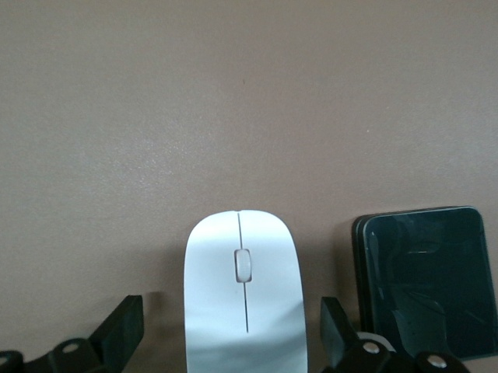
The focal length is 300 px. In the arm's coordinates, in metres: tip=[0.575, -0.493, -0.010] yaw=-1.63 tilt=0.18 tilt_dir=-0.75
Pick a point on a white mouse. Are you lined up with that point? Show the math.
White mouse: pixel (246, 325)
Where the gripper would land: (232, 303)
Offset right in the image ≈ 0.005 m
Offset up in the image ≈ -0.005 m
Image right, in the arm's axes = (cos(yaw), sin(yaw)) = (cos(-1.63), sin(-1.63)) = (-0.059, -0.998)
Image up, in the arm's axes = (-sin(yaw), cos(yaw)) = (0.998, -0.059)
Move = offset right · image right + offset up · image up = 0.005 · (-0.059, -0.998) + (-0.005) · (0.998, -0.059) = (-0.005, -0.005) m
Goal = tip + move = (0.575, -0.493) + (-0.005, -0.005) = (0.570, -0.498) m
Distance to move = √((-0.005)² + (-0.005)²) = 0.007 m
Lined up (within 0.02 m)? 0.007 < 0.02, so yes
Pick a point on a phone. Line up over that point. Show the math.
Phone: pixel (426, 294)
Where the gripper would land: (232, 303)
Offset right in the image ≈ 0.104 m
Offset up in the image ≈ 0.003 m
Image right, in the arm's axes = (cos(yaw), sin(yaw)) = (cos(-1.63), sin(-1.63)) = (-0.059, -0.998)
Image up, in the arm's axes = (-sin(yaw), cos(yaw)) = (0.998, -0.059)
Move = offset right · image right + offset up · image up = 0.104 · (-0.059, -0.998) + 0.003 · (0.998, -0.059) = (-0.003, -0.104) m
Goal = tip + move = (0.575, -0.493) + (-0.003, -0.104) = (0.572, -0.597) m
Distance to move = √((-0.003)² + (-0.104)²) = 0.104 m
Already lined up (within 0.02 m)? 0.104 ≥ 0.02, so no
